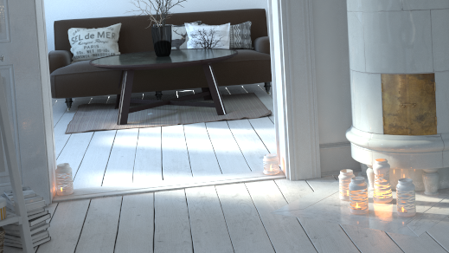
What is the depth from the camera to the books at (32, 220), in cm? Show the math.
Edge pixels: (5, 228), (50, 217)
True size across the view ≈ 21.1 cm
Size in pixels = sqrt((50 - 5)^2 + (228 - 217)^2) = 46 px
Focal length ≈ 770 px
Distance = focal length * true size / size in pixels = 770 * 21.1 / 46 = 353.2 cm
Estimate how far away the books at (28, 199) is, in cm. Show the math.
Edge pixels: (2, 197), (44, 199)
True size across the view ≈ 18.7 cm
Size in pixels = sqrt((44 - 2)^2 + (199 - 197)^2) = 42 px
Distance = focal length * true size / size in pixels = 770 * 18.7 / 42 = 342.8 cm
